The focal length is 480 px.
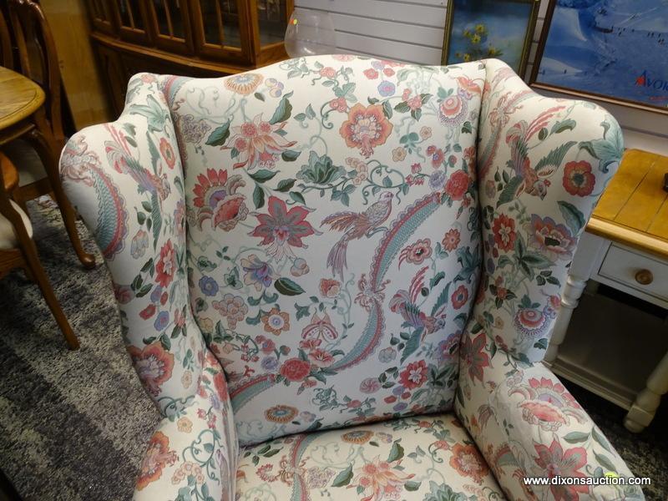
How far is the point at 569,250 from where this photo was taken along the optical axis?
65 centimetres

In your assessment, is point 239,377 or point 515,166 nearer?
point 515,166

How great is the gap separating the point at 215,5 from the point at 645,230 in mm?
1374

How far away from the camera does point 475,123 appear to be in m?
0.74

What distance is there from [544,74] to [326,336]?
2.77 ft

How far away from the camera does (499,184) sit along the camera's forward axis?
0.70 meters

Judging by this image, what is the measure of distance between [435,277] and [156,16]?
5.09 ft

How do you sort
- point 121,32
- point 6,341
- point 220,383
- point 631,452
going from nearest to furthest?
1. point 220,383
2. point 631,452
3. point 6,341
4. point 121,32

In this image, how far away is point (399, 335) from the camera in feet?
2.60

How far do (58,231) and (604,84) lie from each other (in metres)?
2.00

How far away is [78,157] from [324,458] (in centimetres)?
59

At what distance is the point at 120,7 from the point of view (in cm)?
191

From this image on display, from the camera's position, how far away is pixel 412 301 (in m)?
0.78

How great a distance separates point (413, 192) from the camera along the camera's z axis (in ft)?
2.38

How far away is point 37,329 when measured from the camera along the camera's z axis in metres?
1.59

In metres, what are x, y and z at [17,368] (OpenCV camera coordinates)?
(-0.96, 0.36, 1.47)

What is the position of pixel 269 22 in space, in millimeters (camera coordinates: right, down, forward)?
(-208, -735, 1552)

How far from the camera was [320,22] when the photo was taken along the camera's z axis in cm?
144

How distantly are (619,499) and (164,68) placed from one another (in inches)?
72.5

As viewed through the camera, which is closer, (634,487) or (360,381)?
(634,487)

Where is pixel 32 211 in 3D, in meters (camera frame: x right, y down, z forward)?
(-1.32, -0.17, 2.11)

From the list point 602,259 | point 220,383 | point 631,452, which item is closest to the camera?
point 220,383

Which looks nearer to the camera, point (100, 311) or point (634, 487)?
point (634, 487)
